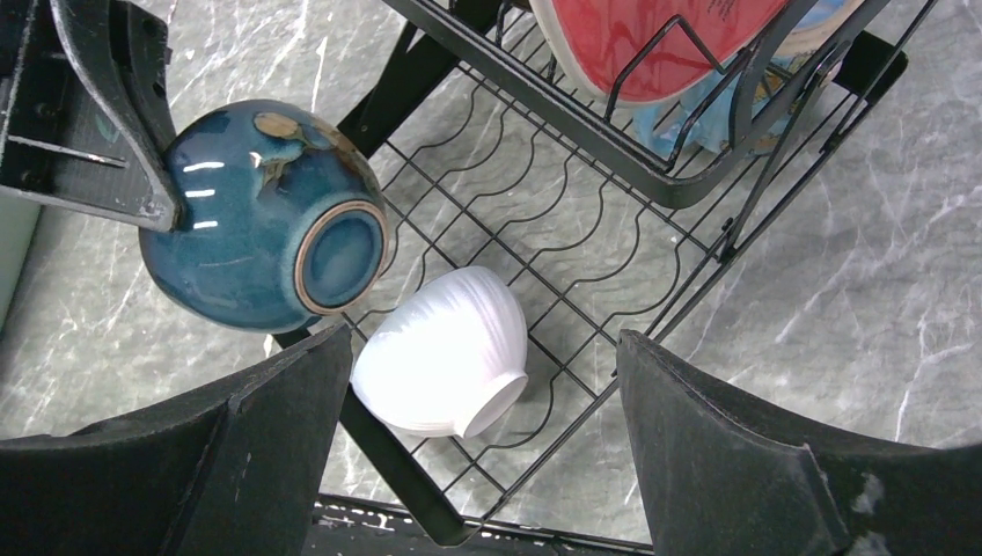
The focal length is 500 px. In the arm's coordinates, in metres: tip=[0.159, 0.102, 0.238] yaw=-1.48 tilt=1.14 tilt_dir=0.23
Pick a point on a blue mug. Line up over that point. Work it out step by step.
Blue mug: at (268, 261)
Spot straight below the gripper: (587, 378)
Offset right in the image ≈ -0.111 m
Offset up in the image ≈ 0.041 m
Image right, in the arm's axes = (cos(yaw), sin(yaw)) = (cos(-1.48), sin(-1.48)) = (0.091, -0.996)
Image up, in the arm's axes = (-sin(yaw), cos(yaw)) = (0.996, 0.091)
Move = offset right · image right + offset up · image up = -0.111 · (0.091, -0.996) + 0.041 · (0.996, 0.091) = (0.031, 0.114) m
New position = tip + move = (0.159, 0.102) + (0.031, 0.114) = (0.190, 0.216) m
Length of the move = √(0.031² + 0.114²) = 0.118 m
Lined up before moving (within 0.02 m)? 0.118 ≥ 0.02, so no
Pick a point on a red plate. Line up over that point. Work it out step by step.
Red plate: at (598, 31)
Spot straight below the gripper: (587, 378)
Offset right in the image ≈ 0.042 m
Offset up in the image ≈ 0.062 m
Image right, in the arm's axes = (cos(yaw), sin(yaw)) = (cos(-1.48), sin(-1.48)) = (0.091, -0.996)
Image up, in the arm's axes = (-sin(yaw), cos(yaw)) = (0.996, 0.091)
Move = offset right · image right + offset up · image up = 0.042 · (0.091, -0.996) + 0.062 · (0.996, 0.091) = (0.066, -0.036) m
New position = tip + move = (0.159, 0.102) + (0.066, -0.036) = (0.225, 0.066) m
Length of the move = √(0.066² + (-0.036)²) = 0.075 m
Lined up before moving (within 0.02 m)? 0.075 ≥ 0.02, so no
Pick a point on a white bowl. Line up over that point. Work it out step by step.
White bowl: at (438, 375)
Spot straight below the gripper: (587, 378)
Offset right in the image ≈ -0.067 m
Offset up in the image ≈ -0.004 m
Image right, in the arm's axes = (cos(yaw), sin(yaw)) = (cos(-1.48), sin(-1.48)) = (0.091, -0.996)
Image up, in the arm's axes = (-sin(yaw), cos(yaw)) = (0.996, 0.091)
Move = offset right · image right + offset up · image up = -0.067 · (0.091, -0.996) + (-0.004) · (0.996, 0.091) = (-0.010, 0.066) m
New position = tip + move = (0.159, 0.102) + (-0.010, 0.066) = (0.149, 0.168) m
Length of the move = √((-0.010)² + 0.066²) = 0.067 m
Lined up before moving (within 0.02 m)? 0.067 ≥ 0.02, so no
